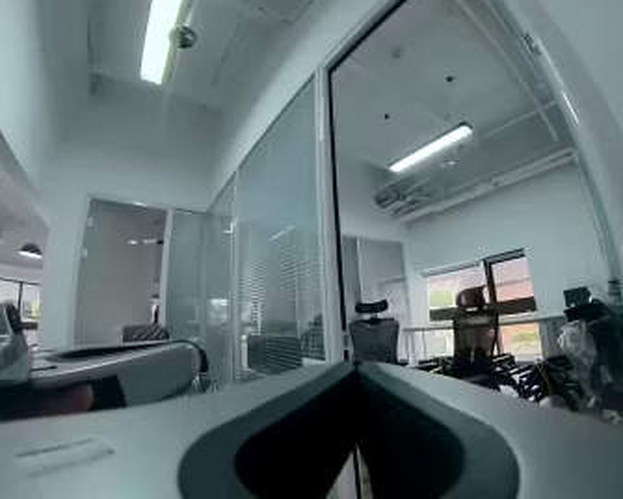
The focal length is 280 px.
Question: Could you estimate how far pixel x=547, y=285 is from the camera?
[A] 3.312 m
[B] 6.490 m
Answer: [A]

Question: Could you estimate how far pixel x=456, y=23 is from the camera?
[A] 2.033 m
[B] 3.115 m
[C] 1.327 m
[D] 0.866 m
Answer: [A]

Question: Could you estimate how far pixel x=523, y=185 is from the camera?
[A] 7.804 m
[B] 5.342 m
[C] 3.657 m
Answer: [C]

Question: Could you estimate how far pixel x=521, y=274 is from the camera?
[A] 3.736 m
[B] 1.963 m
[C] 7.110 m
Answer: [A]

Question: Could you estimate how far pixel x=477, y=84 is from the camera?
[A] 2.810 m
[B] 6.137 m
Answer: [A]

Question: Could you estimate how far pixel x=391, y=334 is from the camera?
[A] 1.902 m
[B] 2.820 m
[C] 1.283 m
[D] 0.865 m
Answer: [B]

